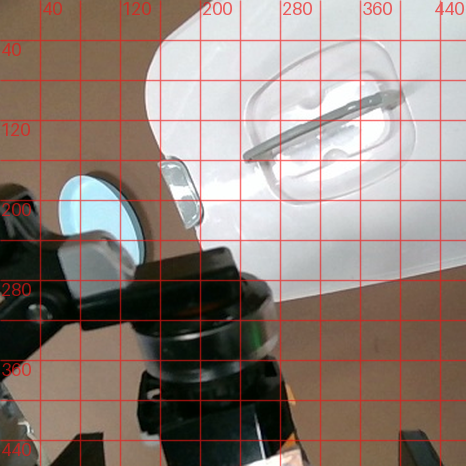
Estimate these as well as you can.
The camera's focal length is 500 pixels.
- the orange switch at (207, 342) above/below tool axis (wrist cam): 3 cm up
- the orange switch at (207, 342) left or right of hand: Left
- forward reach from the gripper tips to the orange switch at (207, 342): 2 cm
